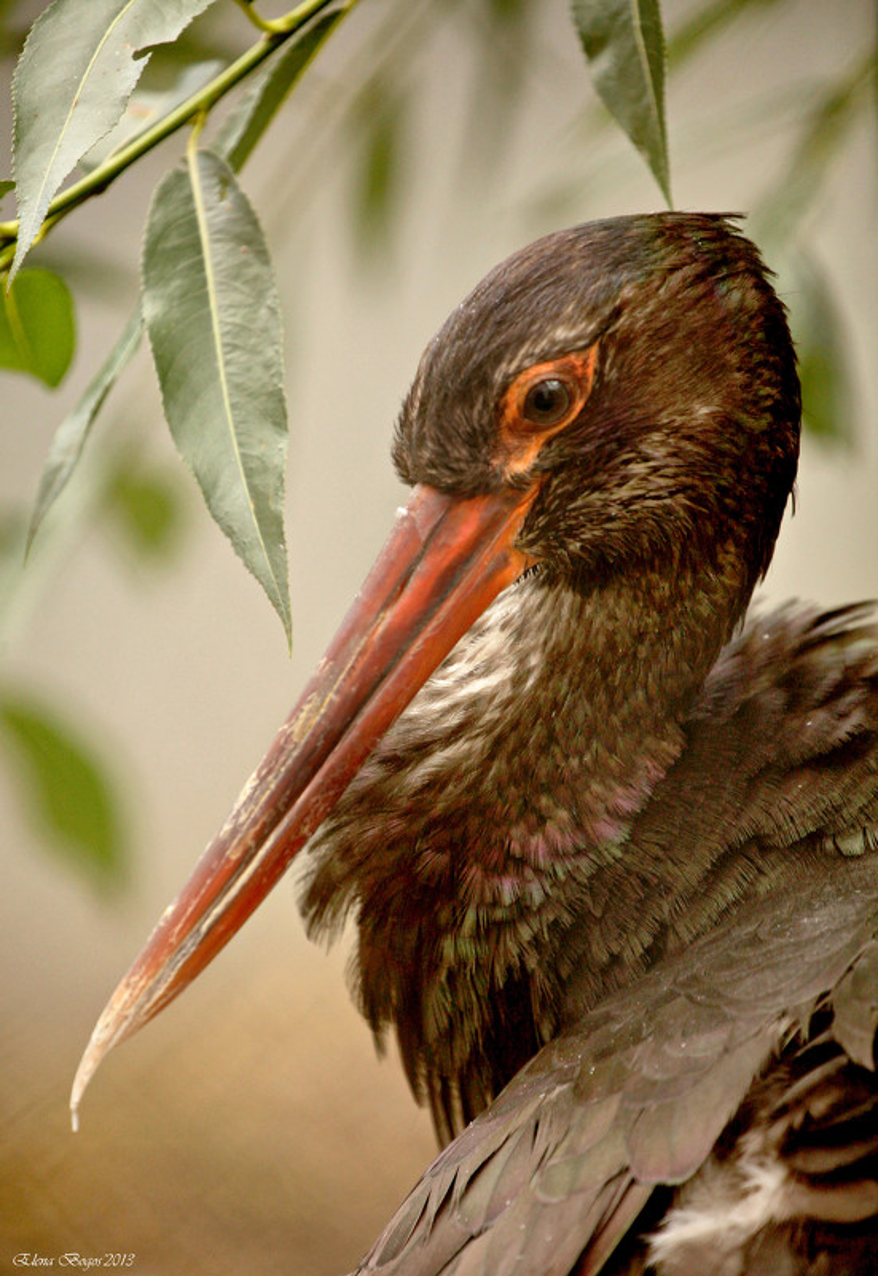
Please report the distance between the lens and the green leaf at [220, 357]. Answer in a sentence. In camera coordinates, the green leaf at [220, 357] has a depth of 41.6 centimeters.
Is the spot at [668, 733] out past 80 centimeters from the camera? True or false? false
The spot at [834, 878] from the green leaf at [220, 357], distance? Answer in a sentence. In the real scene, the spot at [834, 878] and the green leaf at [220, 357] are separated by 18.1 centimeters, point to point.
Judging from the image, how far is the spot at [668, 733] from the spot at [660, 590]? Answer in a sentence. The distance from the spot at [668, 733] to the spot at [660, 590] is 3.6 centimeters.
